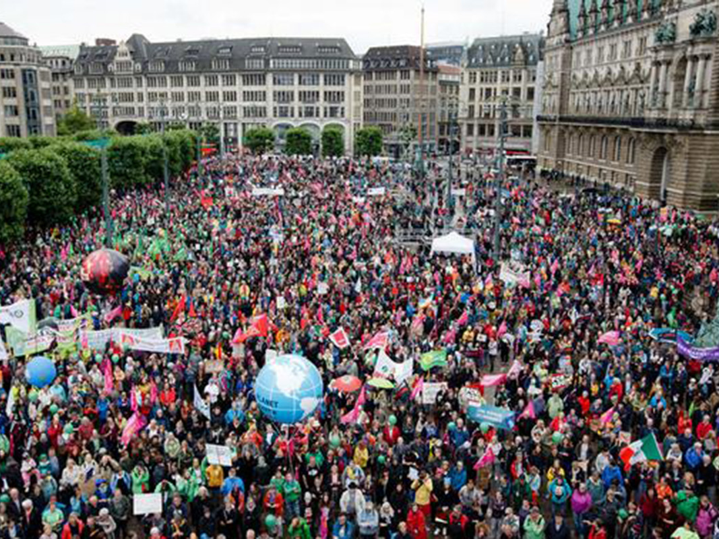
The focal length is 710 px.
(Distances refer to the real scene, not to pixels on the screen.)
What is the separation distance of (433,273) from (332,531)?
17.6 metres

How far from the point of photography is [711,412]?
17945 mm

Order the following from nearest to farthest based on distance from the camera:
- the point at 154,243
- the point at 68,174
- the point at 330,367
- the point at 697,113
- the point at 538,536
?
the point at 538,536
the point at 330,367
the point at 154,243
the point at 68,174
the point at 697,113

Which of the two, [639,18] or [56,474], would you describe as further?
[639,18]

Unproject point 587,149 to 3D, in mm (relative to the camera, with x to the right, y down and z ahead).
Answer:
(23910, -12565, 75603)

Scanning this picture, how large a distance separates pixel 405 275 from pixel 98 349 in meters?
14.0

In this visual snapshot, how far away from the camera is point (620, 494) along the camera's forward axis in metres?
14.1

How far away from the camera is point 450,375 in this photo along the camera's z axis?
66.6 ft

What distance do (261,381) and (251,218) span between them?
1146 inches

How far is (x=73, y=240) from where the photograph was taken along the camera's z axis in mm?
37925

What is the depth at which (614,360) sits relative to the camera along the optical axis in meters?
20.7

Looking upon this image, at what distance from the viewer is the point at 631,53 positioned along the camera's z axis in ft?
218

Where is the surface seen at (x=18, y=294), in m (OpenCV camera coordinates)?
(-13.06, 0.94, 27.08)

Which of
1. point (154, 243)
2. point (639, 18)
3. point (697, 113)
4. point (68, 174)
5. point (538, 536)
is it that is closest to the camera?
point (538, 536)

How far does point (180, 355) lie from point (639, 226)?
99.3 ft

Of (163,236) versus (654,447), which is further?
(163,236)

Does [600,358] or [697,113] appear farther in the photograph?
[697,113]

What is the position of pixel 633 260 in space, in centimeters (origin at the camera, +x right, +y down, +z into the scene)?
(1213, -40, 3190)

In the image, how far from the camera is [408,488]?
1488cm

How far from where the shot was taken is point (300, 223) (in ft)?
136

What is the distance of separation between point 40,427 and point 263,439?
505cm

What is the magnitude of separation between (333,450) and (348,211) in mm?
32024

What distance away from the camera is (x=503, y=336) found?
2326 centimetres
